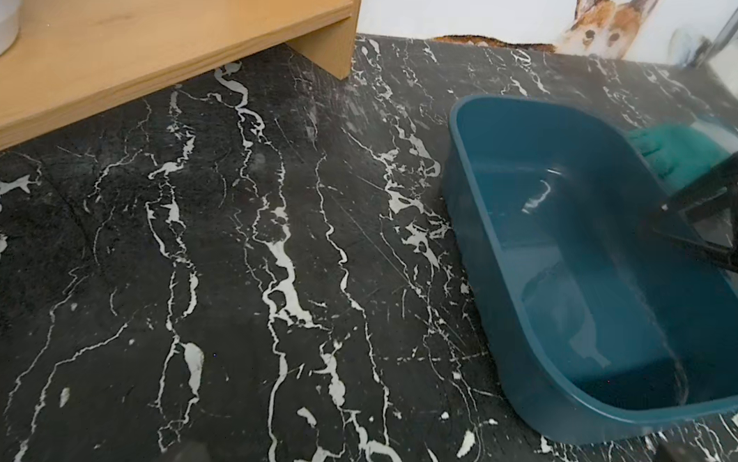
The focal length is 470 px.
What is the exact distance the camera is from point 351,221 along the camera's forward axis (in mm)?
339

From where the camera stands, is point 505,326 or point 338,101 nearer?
point 505,326

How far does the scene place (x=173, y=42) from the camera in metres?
0.306

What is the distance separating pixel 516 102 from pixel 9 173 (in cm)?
34.7

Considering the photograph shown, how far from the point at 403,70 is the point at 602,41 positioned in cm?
35.2

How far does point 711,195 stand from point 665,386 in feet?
0.398

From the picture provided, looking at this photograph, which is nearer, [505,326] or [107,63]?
[505,326]

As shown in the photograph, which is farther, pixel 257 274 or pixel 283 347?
pixel 257 274

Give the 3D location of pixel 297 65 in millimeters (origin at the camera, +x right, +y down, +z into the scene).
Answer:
(-64, -147, 448)

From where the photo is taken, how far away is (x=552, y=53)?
1.910ft

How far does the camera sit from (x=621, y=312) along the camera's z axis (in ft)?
1.064

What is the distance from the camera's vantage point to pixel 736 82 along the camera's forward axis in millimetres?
271

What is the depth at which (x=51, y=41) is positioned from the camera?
0.931 feet

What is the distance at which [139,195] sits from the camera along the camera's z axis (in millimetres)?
322

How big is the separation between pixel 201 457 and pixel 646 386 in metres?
0.290

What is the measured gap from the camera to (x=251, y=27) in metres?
0.335

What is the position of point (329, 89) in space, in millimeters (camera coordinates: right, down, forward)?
(-34, -123, 434)

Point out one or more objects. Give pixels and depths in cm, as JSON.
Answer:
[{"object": "storage box", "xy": [575, 409], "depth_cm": 21.9}]
